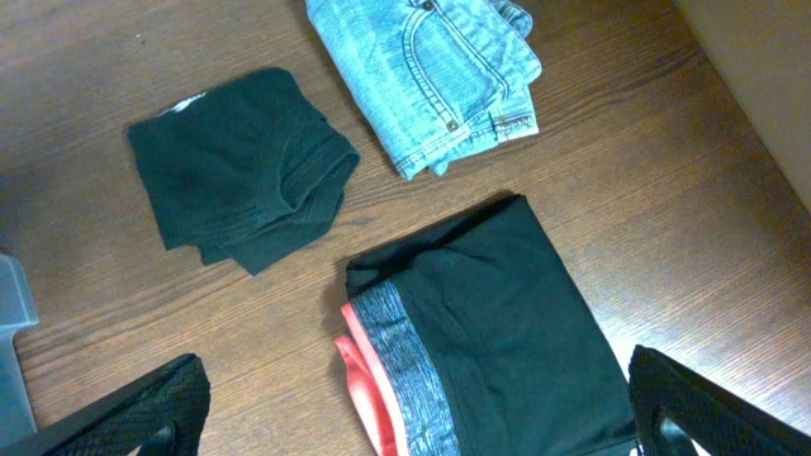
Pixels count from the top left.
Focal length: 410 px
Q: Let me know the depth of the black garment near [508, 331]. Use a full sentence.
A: The image puts the black garment near [508, 331] at a depth of 334 mm.
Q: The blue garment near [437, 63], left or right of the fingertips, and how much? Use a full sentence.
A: The arm's lateral step to align the jaws with the blue garment near [437, 63] is 29 mm right.
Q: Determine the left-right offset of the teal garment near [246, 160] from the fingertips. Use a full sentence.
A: The horizontal offset in the image from the tool tip to the teal garment near [246, 160] is 129 mm left.
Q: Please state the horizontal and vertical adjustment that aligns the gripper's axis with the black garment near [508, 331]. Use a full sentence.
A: Aligning the claw with the black garment near [508, 331] in the tool frame takes 86 mm right and 145 mm down.
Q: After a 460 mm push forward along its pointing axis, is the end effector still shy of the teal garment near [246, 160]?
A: no
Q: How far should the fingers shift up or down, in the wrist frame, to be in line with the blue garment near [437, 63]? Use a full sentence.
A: In the wrist view, the vertical jog that puts the tool tip in line with the blue garment near [437, 63] is 52 mm up.
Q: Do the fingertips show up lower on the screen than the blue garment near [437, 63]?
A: Yes.
